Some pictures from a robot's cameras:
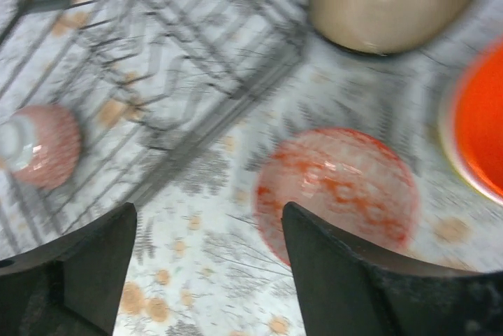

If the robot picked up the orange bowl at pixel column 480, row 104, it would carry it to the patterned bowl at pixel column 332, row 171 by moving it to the left in the frame.
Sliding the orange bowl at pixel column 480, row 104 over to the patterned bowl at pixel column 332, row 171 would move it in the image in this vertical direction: down.
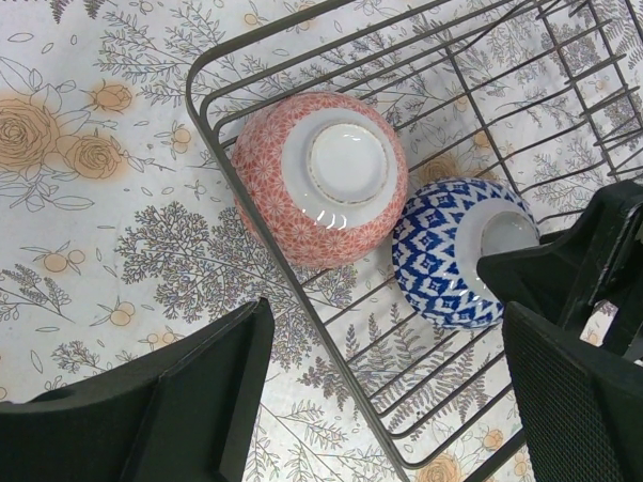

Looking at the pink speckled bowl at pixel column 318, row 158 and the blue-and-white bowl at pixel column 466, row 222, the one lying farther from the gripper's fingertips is the blue-and-white bowl.
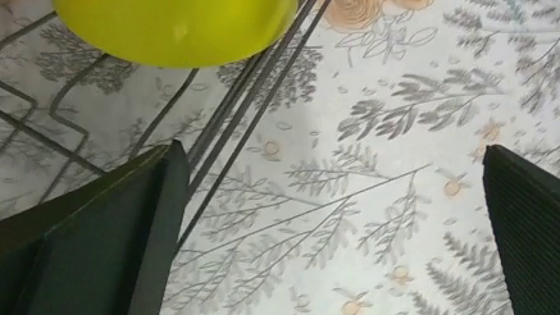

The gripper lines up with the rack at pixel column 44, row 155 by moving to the left.
